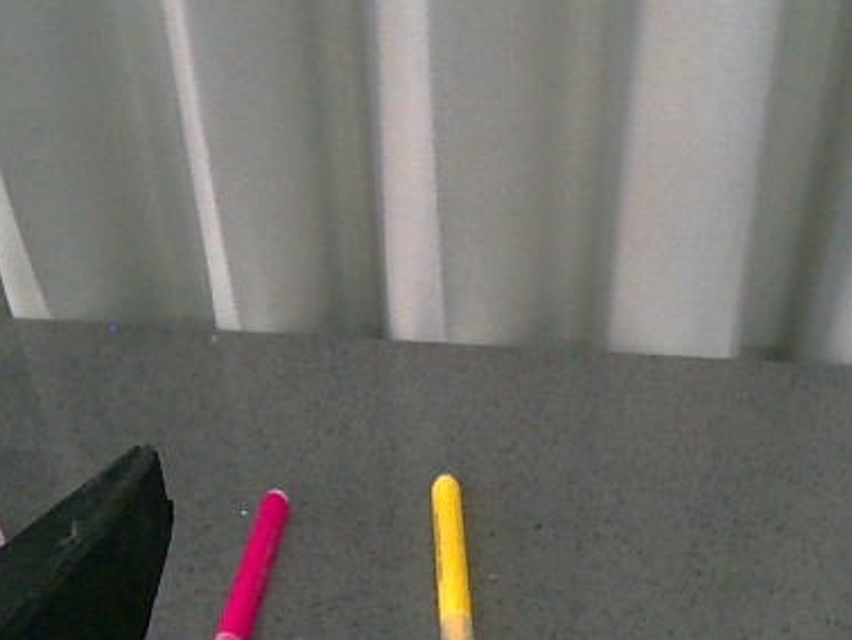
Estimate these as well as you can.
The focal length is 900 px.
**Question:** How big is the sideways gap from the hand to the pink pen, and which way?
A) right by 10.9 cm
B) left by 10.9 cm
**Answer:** B

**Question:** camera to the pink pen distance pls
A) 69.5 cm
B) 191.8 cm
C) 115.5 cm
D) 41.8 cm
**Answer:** D

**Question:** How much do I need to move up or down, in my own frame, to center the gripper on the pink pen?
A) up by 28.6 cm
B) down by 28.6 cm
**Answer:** B

